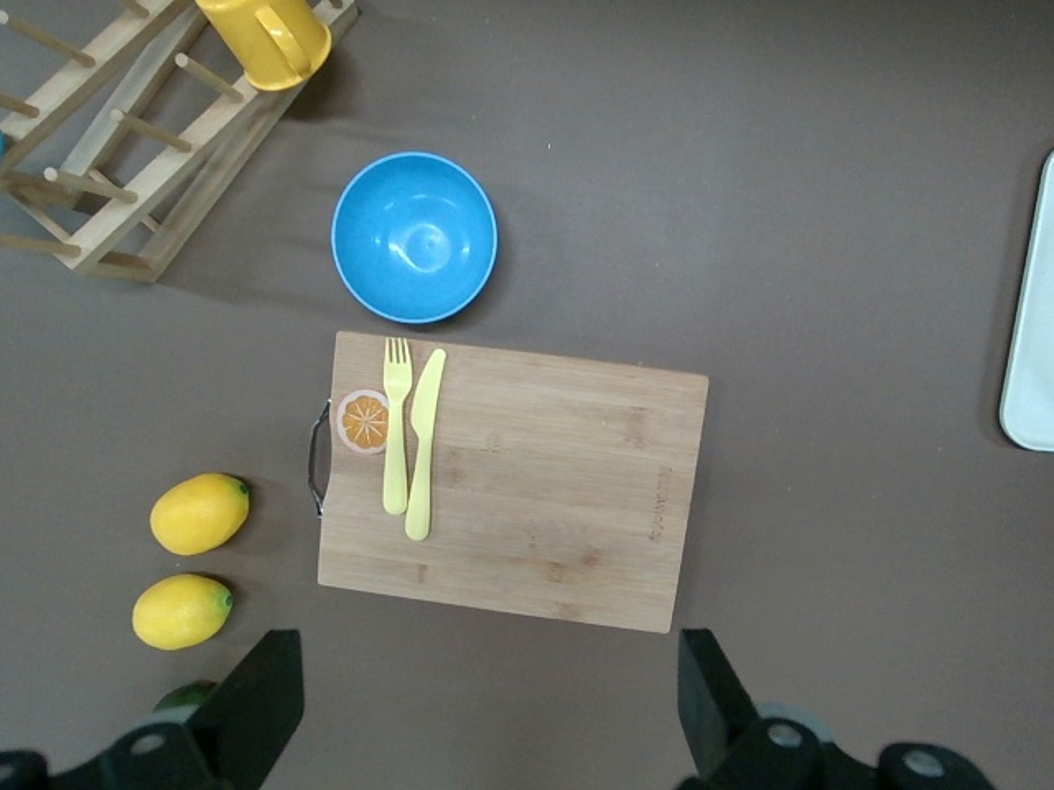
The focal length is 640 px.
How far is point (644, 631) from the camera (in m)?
0.589
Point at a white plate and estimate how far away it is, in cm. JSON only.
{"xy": [1026, 412], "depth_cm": 54.5}
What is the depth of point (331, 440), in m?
0.573
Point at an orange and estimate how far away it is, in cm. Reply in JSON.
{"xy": [364, 410], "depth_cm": 56.6}
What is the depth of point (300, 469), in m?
0.591
